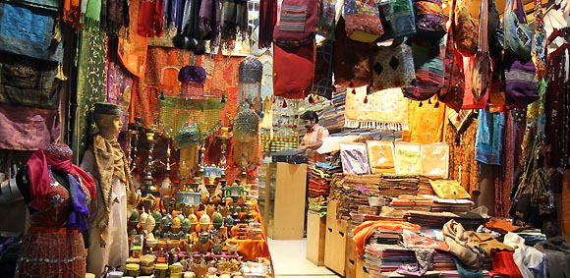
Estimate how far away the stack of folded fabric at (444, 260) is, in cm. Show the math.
Edges: (432, 263), (455, 263)
Physical size ≈ 18.4 cm
Size in pixels = 455 - 432 = 23 px
Focal length ≈ 520 px
Distance = focal length × physical size / size in pixels = 520 × 18.4 / 23 = 416.0 cm
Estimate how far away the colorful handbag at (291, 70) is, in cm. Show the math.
Edges: (293, 47), (293, 99)
Physical size ≈ 32.7 cm
Size in pixels = 99 - 47 = 52 px
Distance = focal length × physical size / size in pixels = 520 × 32.7 / 52 = 327.0 cm
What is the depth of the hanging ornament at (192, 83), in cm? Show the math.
Edges: (192, 65), (192, 98)
Physical size ≈ 33.2 cm
Size in pixels = 98 - 65 = 33 px
Distance = focal length × physical size / size in pixels = 520 × 33.2 / 33 = 523.2 cm
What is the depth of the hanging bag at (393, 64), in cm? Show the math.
Edges: (395, 44), (395, 88)
Physical size ≈ 29.4 cm
Size in pixels = 88 - 44 = 44 px
Distance = focal length × physical size / size in pixels = 520 × 29.4 / 44 = 347.5 cm
